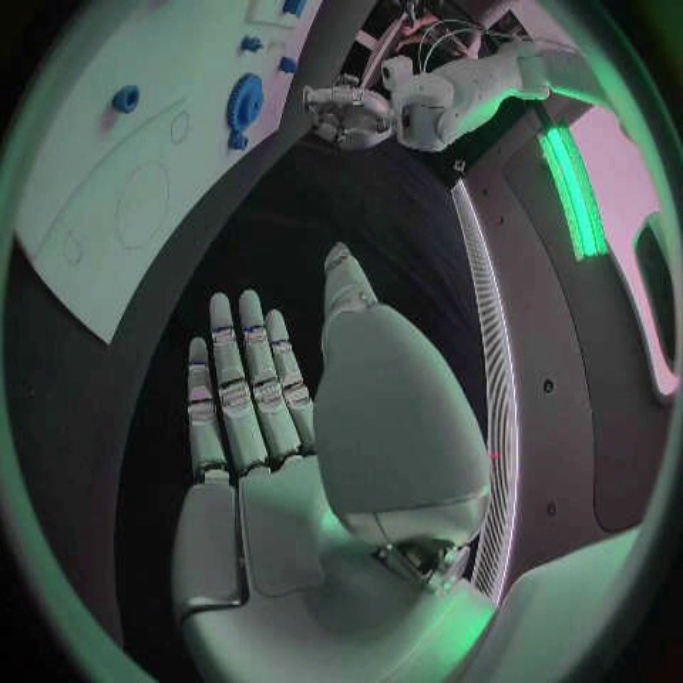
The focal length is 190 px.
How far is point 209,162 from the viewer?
6.23 inches

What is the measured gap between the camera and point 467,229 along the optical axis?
65.50 inches

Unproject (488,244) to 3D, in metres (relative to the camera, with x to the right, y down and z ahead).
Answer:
(1.465, -0.753, 1.404)

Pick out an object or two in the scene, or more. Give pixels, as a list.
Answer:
- board [100, 128]

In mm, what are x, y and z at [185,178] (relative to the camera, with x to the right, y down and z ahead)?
(-156, -135, 133)

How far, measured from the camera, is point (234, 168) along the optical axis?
229 mm

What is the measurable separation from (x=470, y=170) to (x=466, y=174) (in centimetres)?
8.2

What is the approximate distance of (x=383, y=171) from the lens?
1.249 m

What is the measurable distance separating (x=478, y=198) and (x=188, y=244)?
8.641 ft

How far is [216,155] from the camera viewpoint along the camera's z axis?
16.3 cm

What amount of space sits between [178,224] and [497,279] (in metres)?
1.930

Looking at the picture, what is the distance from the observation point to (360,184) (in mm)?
1048

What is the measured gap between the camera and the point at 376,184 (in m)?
1.130

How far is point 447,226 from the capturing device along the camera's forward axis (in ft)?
4.903
